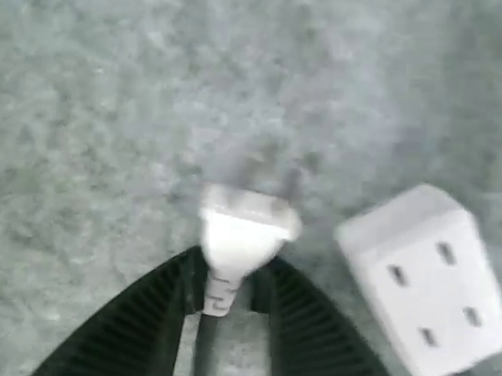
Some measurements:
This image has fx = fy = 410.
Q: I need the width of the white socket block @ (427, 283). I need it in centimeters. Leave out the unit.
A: 3
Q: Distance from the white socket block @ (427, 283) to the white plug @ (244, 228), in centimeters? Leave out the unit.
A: 5
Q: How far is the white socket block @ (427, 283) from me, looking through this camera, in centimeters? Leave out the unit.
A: 10
